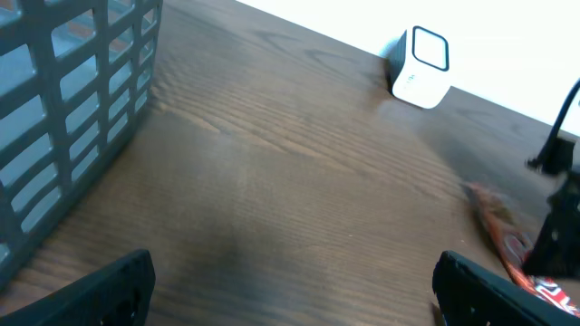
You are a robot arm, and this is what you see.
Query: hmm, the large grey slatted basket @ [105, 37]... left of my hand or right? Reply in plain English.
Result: The large grey slatted basket @ [105, 37]? left.
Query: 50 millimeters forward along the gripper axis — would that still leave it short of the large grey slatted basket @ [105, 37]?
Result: yes
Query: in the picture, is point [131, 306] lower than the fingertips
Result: Yes.
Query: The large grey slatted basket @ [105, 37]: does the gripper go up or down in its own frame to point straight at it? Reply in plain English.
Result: Move up.
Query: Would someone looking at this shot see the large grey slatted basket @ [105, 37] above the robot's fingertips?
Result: Yes.
